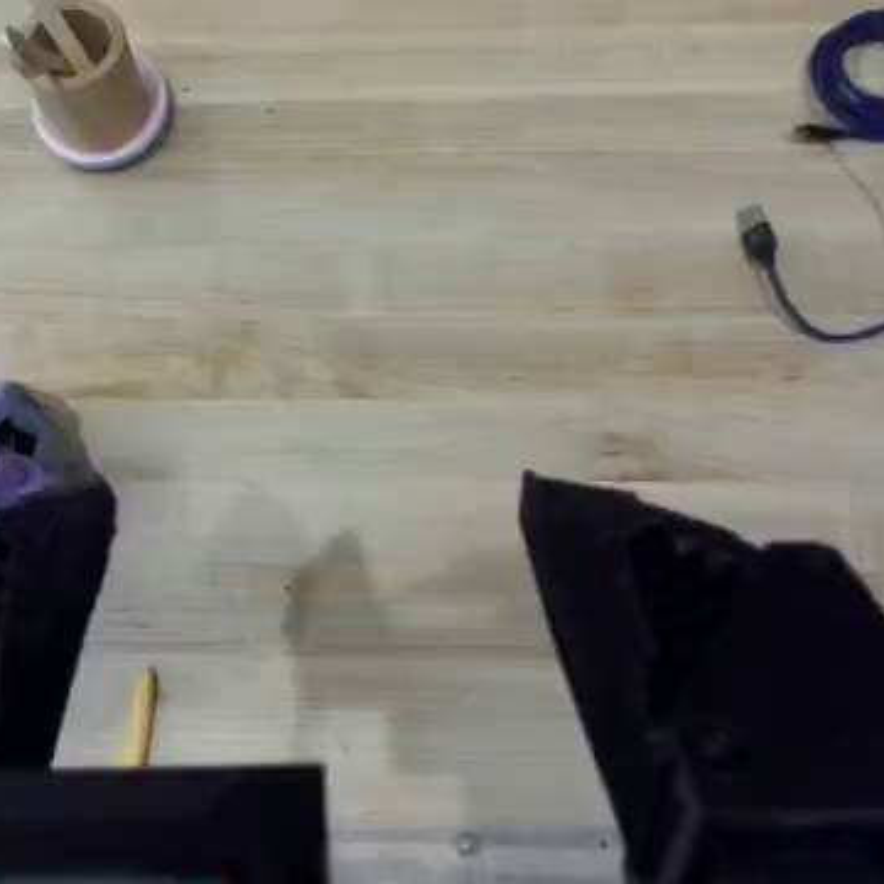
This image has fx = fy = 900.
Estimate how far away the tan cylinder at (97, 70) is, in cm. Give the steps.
Real size ~ 5.6 cm
Endpoints: (36, 94), (135, 56)
Size in pixels = sqrt((135 - 36)**2 + (94 - 56)**2) = 106 px
Depth = focal length * real size / size in pixels = 900 * 5.6 / 106 = 47.5 cm
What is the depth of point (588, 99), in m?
0.524
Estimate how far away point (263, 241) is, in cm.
51.7
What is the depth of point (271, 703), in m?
0.462
